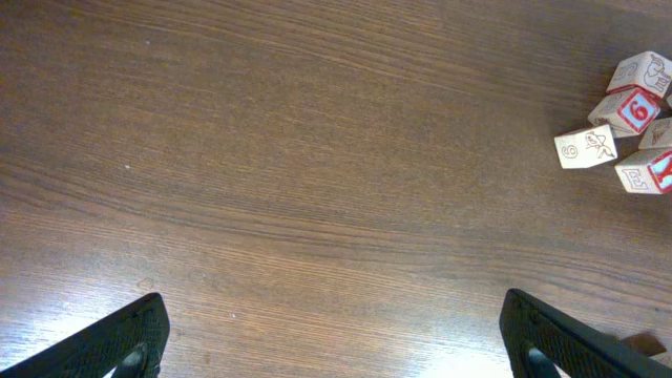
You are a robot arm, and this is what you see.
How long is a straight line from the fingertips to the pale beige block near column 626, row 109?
13.0 in
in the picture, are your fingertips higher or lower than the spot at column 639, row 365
higher
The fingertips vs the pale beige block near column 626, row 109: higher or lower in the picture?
lower
